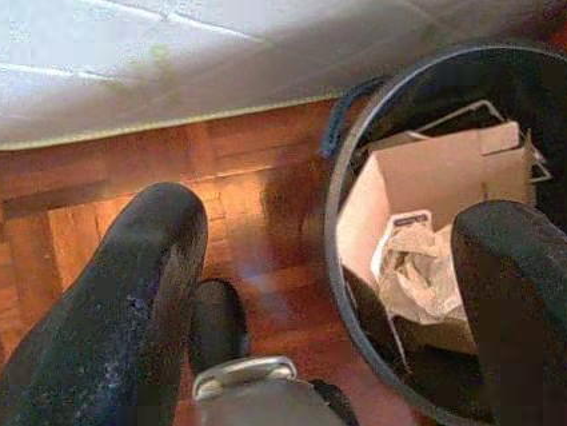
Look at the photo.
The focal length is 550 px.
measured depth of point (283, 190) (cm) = 66
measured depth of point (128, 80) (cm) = 45
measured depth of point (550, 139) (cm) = 48
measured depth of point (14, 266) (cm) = 62
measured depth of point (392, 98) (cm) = 41
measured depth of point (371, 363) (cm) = 35
